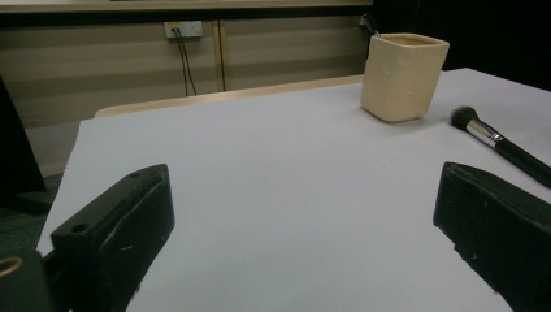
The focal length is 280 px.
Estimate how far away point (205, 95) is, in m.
0.546
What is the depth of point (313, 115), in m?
0.428
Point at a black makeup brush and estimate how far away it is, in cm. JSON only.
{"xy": [504, 144], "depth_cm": 33.3}
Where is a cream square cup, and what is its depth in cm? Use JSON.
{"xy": [402, 77], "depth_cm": 36.6}
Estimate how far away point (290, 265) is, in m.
0.209
